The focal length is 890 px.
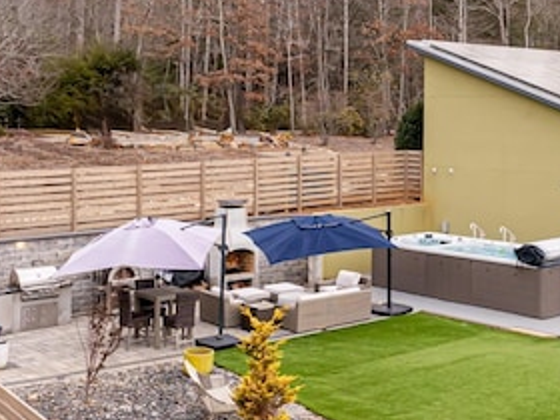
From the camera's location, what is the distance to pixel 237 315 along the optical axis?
1511cm

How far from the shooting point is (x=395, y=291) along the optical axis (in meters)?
18.0

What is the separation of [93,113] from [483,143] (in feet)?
48.3

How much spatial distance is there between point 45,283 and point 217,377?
433 cm

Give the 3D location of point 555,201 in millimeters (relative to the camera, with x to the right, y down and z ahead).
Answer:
(5686, -215, 18048)

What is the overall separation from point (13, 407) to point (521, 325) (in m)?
9.43

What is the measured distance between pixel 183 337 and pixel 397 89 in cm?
2647

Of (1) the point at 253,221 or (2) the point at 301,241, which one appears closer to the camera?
(2) the point at 301,241

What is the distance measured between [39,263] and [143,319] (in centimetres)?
323

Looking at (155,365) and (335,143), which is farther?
(335,143)

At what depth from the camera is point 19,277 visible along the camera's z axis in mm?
15178

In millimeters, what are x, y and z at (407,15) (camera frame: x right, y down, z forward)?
(5344, -8121, 37827)

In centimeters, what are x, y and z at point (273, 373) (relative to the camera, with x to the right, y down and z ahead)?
(-7, 166, 911)

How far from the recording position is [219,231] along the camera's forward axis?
15210mm

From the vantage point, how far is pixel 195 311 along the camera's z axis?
14452 mm

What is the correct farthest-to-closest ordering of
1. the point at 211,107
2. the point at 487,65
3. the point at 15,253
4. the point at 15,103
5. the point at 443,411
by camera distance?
the point at 211,107 → the point at 15,103 → the point at 487,65 → the point at 15,253 → the point at 443,411

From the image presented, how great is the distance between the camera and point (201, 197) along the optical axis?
62.0 feet

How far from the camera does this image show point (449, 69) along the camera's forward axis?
20676 mm

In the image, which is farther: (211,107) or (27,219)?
(211,107)

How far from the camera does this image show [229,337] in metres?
14.0

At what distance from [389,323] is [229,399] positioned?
5627mm

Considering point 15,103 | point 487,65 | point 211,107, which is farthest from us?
point 211,107

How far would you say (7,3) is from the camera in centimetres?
2738
